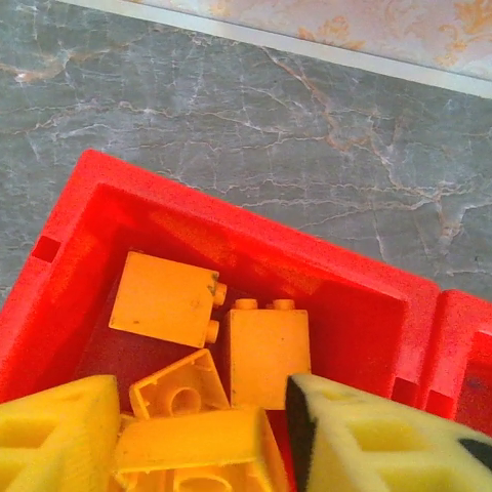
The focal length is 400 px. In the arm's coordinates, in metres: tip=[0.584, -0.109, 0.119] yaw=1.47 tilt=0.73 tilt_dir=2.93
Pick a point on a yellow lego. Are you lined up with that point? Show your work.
Yellow lego: at (190, 441)
Spot straight below the gripper: (186, 382)
Gap right in the picture ≈ -0.002 m
Gap up in the picture ≈ -0.011 m
Picture right, in the arm's axes = (cos(yaw), sin(yaw)) = (cos(1.47), sin(1.47)) = (0.101, 0.995)
Picture up, in the arm's axes = (-sin(yaw), cos(yaw)) = (-0.995, 0.101)
Move = gap right × picture right + gap up × picture up = -0.002 × (0.101, 0.995) + (-0.011) × (-0.995, 0.101) = (0.011, -0.003) m
Goal = tip + move = (0.584, -0.109) + (0.011, -0.003) = (0.595, -0.112) m
Distance to move = √(0.011² + (-0.003)²) = 0.011 m
Lined up (within 0.02 m)? 0.011 < 0.02, so yes
